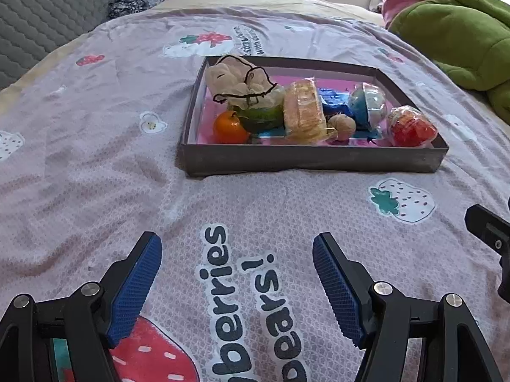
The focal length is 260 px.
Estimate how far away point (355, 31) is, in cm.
67.0
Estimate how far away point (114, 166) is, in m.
0.234
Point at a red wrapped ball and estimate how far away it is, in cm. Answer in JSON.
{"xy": [411, 128], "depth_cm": 23.5}
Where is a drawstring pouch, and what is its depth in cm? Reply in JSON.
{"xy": [240, 81], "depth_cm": 26.3}
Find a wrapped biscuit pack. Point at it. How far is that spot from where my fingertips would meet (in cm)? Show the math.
Where the fingertips would meet: pixel (239, 235), depth ~ 13.1 cm
Wrapped biscuit pack: pixel (303, 112), depth ~ 24.3 cm
Forward = object depth - fingertip depth = 24.3 - 13.1 = 11.2 cm
Right of the fingertips ~ 6.2 cm
Down from the fingertips ~ -8.8 cm
Straight-line distance = sqrt(forward**2 + right**2 + down**2) = sqrt(11.2**2 + 6.2**2 + (-8.8)**2) = 15.5 cm
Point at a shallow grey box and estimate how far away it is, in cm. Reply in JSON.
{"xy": [312, 159], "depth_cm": 23.8}
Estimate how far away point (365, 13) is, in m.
1.124
